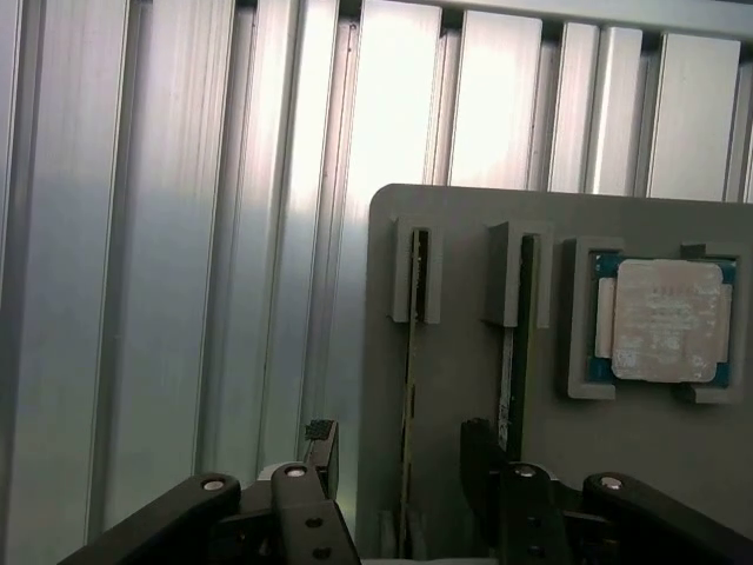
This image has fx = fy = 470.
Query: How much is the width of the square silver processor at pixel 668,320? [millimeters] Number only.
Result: 43
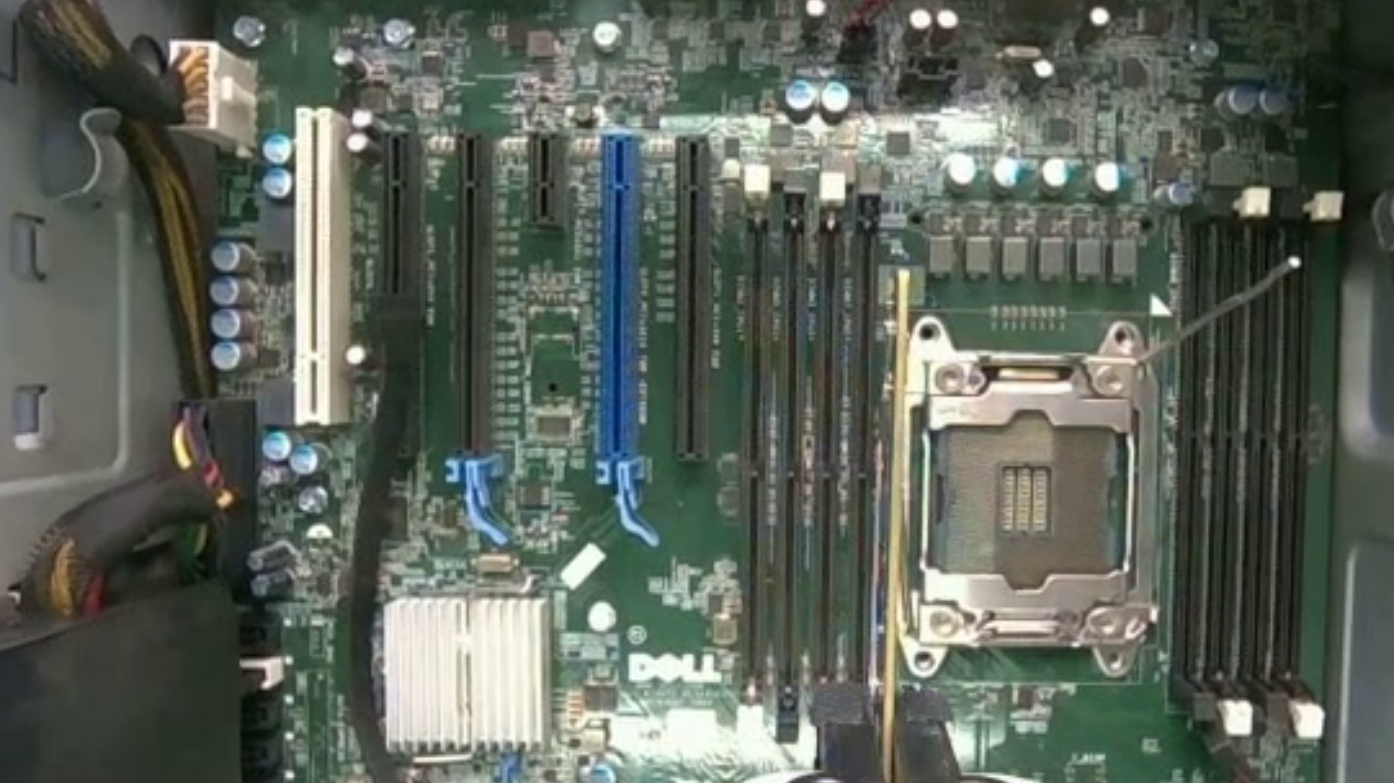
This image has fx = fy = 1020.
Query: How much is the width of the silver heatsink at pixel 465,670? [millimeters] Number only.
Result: 46
